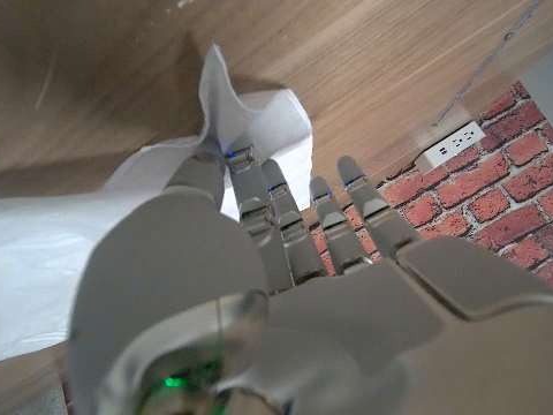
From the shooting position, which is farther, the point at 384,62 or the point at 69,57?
the point at 384,62

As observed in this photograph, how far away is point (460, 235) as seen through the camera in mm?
678

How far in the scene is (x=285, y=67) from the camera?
0.14 metres

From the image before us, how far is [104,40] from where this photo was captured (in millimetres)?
89

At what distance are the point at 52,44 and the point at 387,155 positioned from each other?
0.47m

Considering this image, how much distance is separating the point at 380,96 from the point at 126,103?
0.21m

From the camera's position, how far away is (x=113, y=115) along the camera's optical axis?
114 millimetres

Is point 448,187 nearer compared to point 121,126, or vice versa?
point 121,126

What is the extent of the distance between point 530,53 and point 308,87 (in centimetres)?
43.3

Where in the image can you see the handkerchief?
[15,265]

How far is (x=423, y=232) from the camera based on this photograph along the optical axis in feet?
2.28

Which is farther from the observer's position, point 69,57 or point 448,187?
point 448,187

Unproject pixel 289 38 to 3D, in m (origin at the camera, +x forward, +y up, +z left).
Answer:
(0.128, 0.076, -0.006)

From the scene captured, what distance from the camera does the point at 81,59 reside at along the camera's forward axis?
0.09 metres

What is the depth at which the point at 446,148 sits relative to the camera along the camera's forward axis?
0.64m

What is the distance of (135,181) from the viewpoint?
14.9cm

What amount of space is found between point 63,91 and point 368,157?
37.7 cm

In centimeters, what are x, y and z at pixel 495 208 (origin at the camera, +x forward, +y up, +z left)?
(67.6, -0.2, -57.3)
